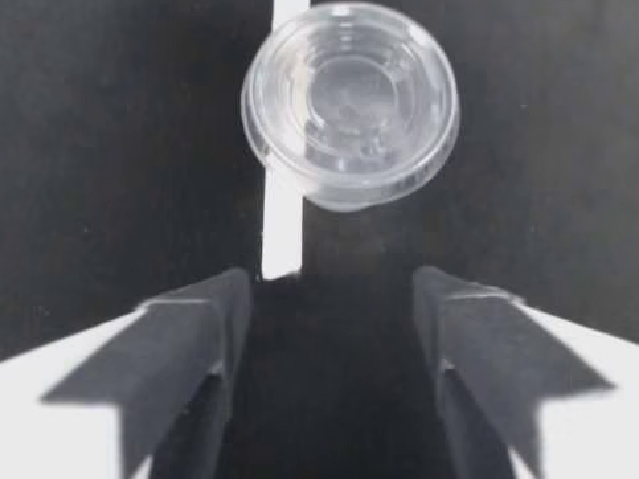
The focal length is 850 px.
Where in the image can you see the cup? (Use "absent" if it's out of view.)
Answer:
(351, 105)
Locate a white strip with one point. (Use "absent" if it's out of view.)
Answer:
(281, 220)
